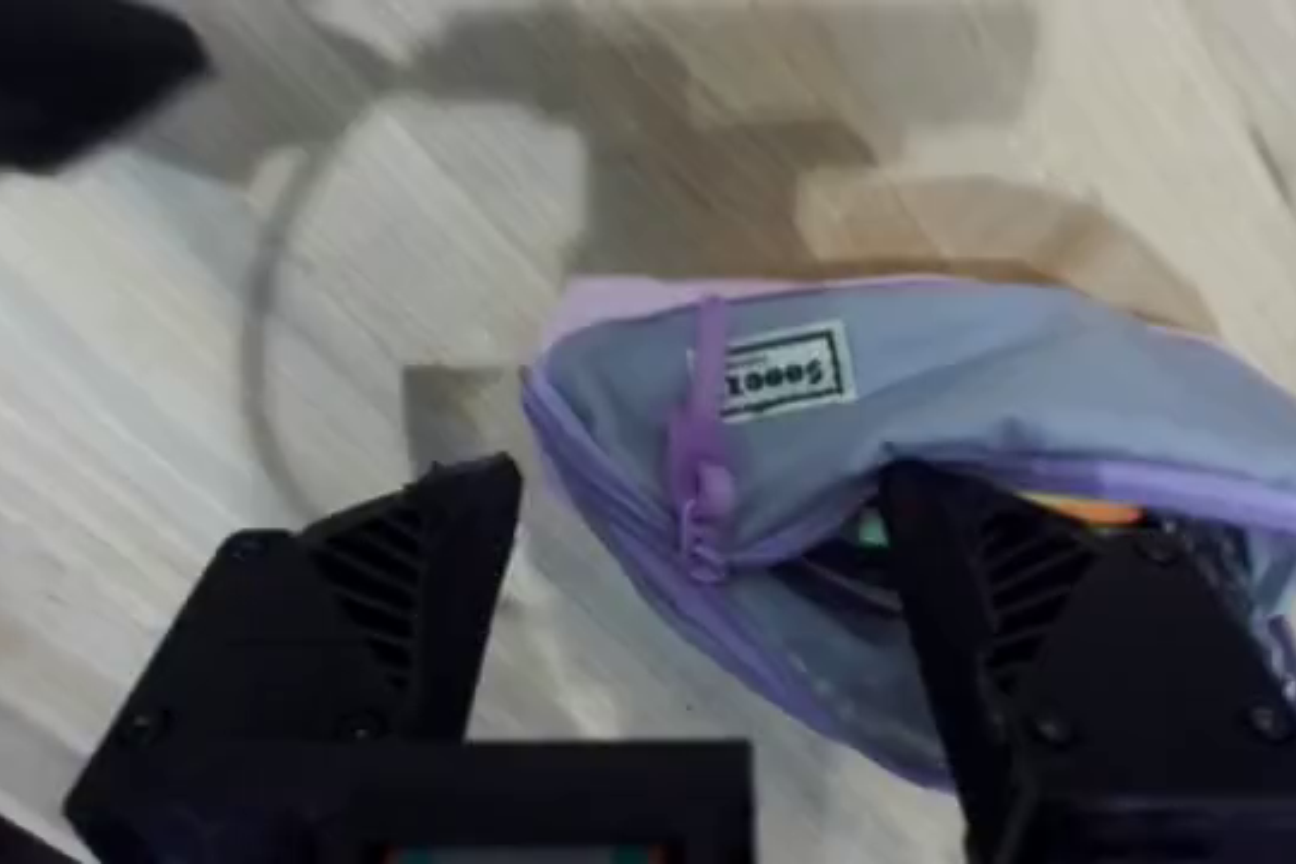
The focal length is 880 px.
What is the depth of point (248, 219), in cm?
23.7
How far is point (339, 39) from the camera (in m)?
0.223
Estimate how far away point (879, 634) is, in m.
0.208
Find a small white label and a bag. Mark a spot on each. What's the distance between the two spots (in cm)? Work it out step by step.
Small white label: pixel (790, 363), depth ≈ 20.8 cm
Bag: pixel (726, 397), depth ≈ 20.7 cm
Difference in the image plane ≈ 1.7 cm
Depth difference = 20.8 - 20.7 = 0.1 cm
Straight-line distance = √(difference in the image plane² + depth difference²) = √(1.7² + 0.1²) = 1.7 cm
